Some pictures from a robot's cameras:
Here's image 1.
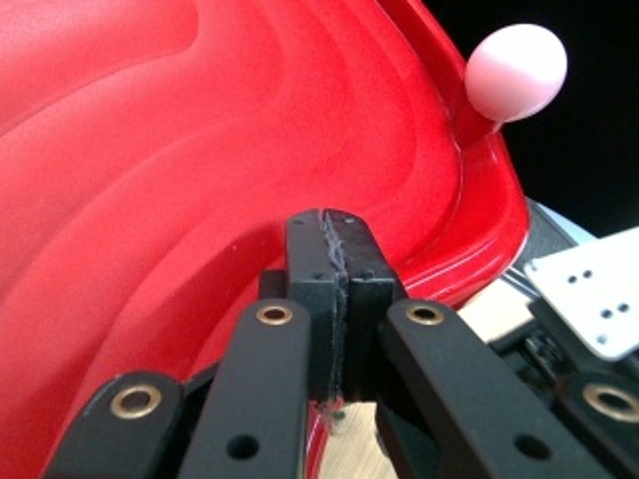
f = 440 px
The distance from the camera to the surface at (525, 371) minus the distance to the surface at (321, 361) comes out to 0.163 m.
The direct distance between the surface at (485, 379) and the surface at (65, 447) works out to 0.054 m.
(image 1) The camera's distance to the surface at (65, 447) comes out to 0.049 m.
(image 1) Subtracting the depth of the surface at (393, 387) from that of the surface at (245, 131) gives 0.046 m.
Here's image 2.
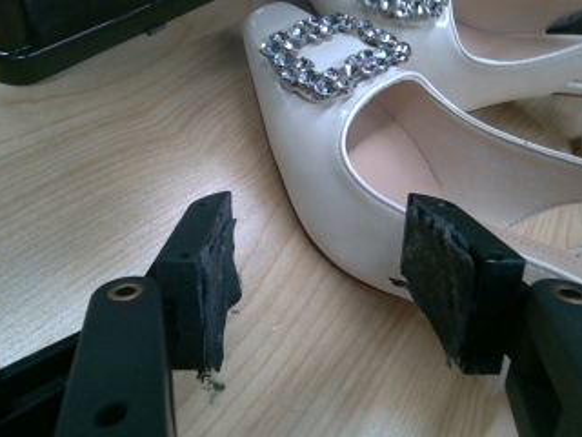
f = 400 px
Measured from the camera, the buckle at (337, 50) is 0.156 m away.
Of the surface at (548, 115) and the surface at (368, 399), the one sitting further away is the surface at (548, 115).
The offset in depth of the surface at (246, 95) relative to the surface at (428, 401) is 0.031 m.
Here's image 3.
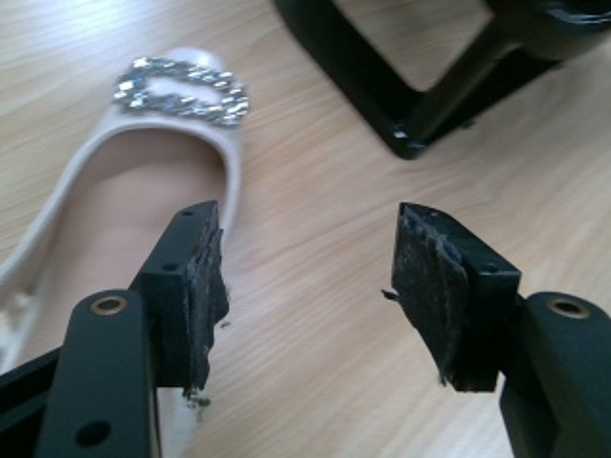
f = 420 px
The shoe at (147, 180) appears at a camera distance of 0.195 m.
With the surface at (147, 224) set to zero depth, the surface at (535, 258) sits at 0.070 m.
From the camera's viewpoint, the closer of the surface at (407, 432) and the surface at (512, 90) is the surface at (407, 432).
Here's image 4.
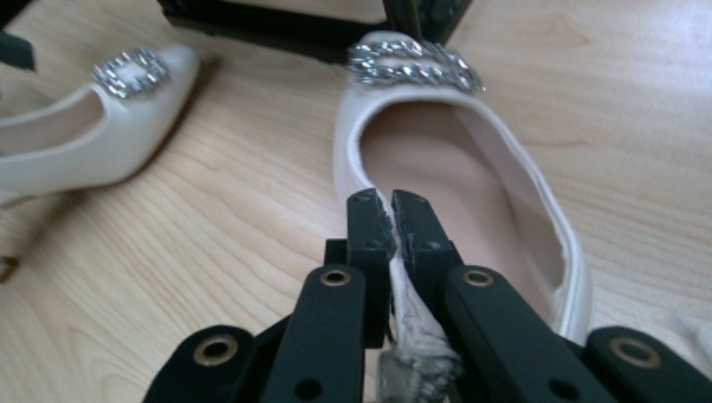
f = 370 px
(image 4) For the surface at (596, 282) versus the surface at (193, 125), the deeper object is the surface at (193, 125).
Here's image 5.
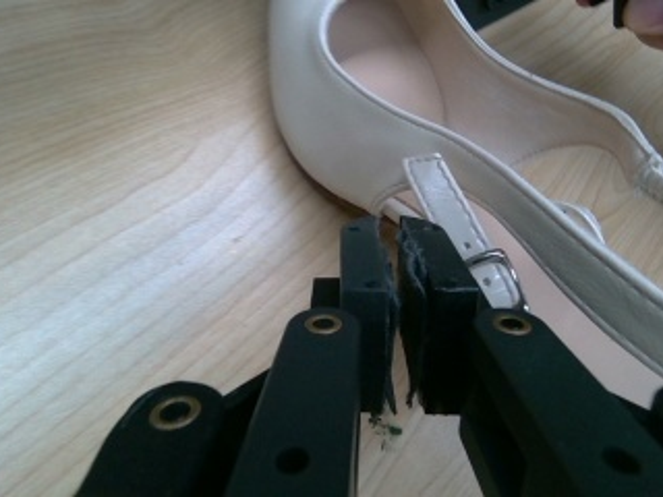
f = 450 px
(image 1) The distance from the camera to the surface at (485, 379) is 0.061 m.
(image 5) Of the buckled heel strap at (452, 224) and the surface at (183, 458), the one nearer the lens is the surface at (183, 458).
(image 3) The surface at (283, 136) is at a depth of 0.238 m.
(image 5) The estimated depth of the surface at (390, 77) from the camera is 0.201 m.
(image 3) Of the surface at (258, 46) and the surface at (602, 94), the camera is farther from the surface at (602, 94).
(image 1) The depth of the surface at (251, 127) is 0.127 m.
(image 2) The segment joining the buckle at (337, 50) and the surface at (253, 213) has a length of 0.073 m.
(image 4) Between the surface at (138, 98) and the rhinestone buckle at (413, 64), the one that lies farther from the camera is the surface at (138, 98).
